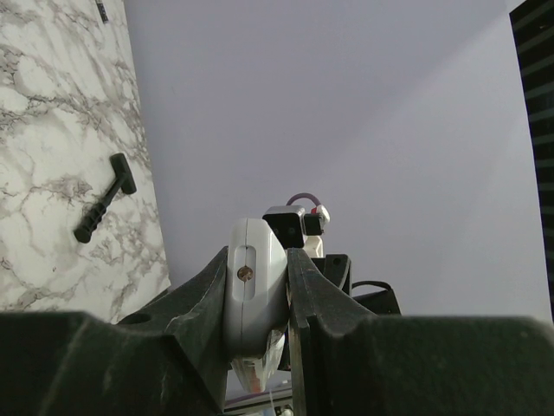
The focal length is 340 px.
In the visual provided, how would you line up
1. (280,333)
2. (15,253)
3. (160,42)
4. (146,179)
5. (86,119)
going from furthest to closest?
(160,42)
(146,179)
(86,119)
(15,253)
(280,333)

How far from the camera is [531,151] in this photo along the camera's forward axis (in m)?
0.86

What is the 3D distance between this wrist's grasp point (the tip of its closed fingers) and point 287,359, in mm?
170

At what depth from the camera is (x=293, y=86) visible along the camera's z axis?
2.742 ft

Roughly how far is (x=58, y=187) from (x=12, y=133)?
82 mm

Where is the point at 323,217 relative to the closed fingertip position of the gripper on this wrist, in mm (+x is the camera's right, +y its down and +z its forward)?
(53, -13, 215)

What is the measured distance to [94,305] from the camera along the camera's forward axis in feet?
1.46

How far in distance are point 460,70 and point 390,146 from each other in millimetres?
266

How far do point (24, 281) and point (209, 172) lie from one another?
0.53 meters

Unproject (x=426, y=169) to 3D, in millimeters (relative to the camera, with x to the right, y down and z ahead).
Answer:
(369, -107, 847)

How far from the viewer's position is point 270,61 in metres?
0.83

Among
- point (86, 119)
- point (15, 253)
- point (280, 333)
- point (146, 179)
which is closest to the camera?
point (280, 333)

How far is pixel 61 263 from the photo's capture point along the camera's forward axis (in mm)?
388

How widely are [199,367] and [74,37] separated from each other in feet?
1.98

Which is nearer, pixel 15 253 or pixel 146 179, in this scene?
pixel 15 253

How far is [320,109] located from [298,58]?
0.14 m

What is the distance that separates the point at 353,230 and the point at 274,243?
746 mm

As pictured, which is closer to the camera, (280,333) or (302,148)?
(280,333)

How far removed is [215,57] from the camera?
828 mm

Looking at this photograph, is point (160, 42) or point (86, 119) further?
point (160, 42)

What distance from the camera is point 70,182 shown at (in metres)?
0.43

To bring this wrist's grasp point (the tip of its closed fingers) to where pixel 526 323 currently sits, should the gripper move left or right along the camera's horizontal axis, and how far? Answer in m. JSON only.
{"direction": "right", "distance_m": 0.031}

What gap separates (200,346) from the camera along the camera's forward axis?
0.07 m

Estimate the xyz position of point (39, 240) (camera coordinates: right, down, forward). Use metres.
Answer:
(-0.256, 0.030, 0.357)

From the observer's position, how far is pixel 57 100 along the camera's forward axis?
1.433ft

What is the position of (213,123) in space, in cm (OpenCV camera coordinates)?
(-16.1, -21.6, 82.5)

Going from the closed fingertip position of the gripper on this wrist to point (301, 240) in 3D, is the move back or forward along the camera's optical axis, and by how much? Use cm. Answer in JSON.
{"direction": "forward", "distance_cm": 20.4}
